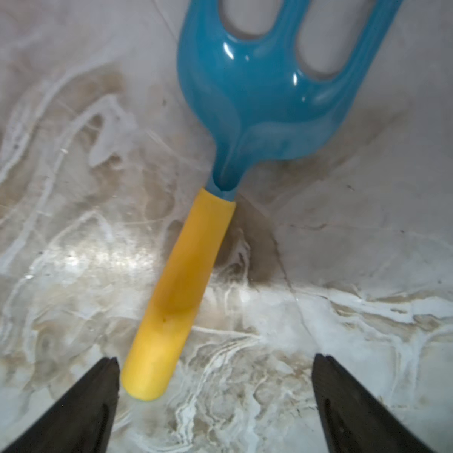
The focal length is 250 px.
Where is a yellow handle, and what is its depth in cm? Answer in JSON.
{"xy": [178, 299], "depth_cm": 10.9}
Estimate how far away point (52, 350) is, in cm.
14.5
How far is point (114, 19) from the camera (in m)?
0.10
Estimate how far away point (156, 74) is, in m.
0.10
